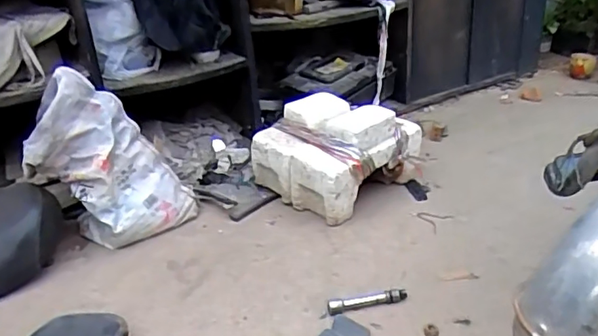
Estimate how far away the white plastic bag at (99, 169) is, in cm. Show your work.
Edge pixels: (54, 71), (196, 216)
Physical size ≈ 40.3 cm
Apparent size = √((196 - 54)² + (216 - 71)²) = 203 px
Focal length ≈ 530 px
Depth = focal length × physical size / apparent size = 530 × 40.3 / 203 = 105.2 cm
